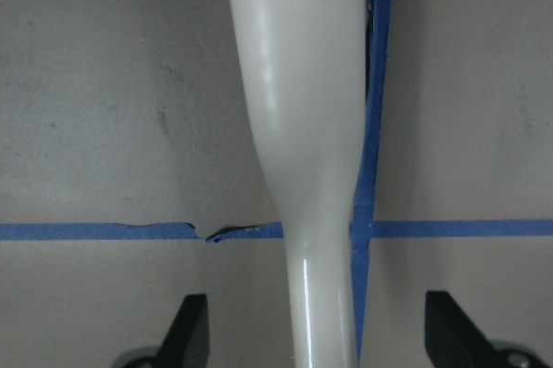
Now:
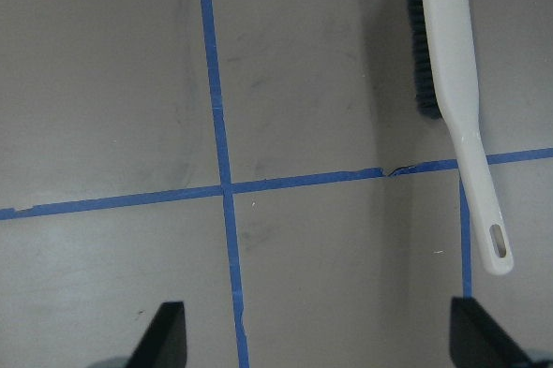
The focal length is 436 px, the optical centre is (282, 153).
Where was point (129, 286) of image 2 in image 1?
out of view
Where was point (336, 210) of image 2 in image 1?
[106, 283]
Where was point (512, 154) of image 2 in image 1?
[467, 223]
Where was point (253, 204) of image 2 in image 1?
out of view
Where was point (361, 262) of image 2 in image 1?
hidden
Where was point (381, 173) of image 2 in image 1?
[189, 233]
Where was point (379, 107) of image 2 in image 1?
[179, 111]
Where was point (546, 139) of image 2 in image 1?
[550, 204]
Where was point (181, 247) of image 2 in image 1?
out of view
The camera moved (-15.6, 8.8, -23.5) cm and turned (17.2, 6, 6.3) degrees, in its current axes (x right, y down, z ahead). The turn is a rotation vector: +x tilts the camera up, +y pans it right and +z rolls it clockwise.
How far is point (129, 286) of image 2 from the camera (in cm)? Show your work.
Match in image 1: out of view, so can't triangulate
Estimated depth ≈ 40.7 cm
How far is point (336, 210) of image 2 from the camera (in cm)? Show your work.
Match in image 1: (106, 283)
Lens distortion: small
Corrected for the turn = (106, 283) rotated by (-17.2, -6, -6.3) degrees = (42, 485)
Disparity in x = 42 - 336 = -294 px
Pixels from centre = 42 - 282 = -240 px
Depth = (focal length × move right - pixels from centre × move ahead) / disparity = (436 × (-15.6) - (-240) × (-23.5)) / (-294) = (-6801.6 - 5640) / (-294) = -12441.6 / (-294) = 42.3 cm
